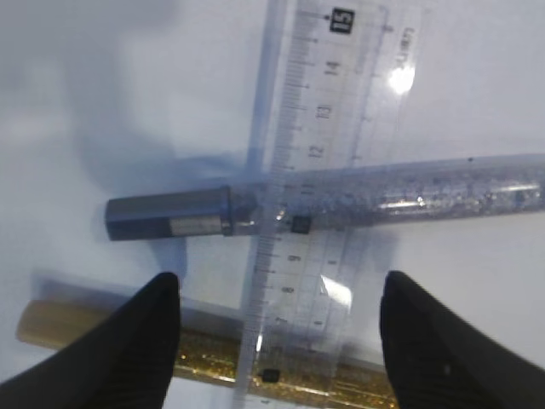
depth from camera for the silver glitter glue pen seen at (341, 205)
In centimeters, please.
I'd estimate 11.1 centimeters.
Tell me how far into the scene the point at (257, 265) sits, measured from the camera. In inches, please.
Approximately 4.9 inches.
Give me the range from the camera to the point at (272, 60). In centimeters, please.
About 10.7 centimeters from the camera.
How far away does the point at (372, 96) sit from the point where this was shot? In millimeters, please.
Depth: 109 millimeters.
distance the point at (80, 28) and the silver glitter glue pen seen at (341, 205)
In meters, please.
Around 0.078 meters.
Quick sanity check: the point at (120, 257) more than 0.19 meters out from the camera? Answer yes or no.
No.
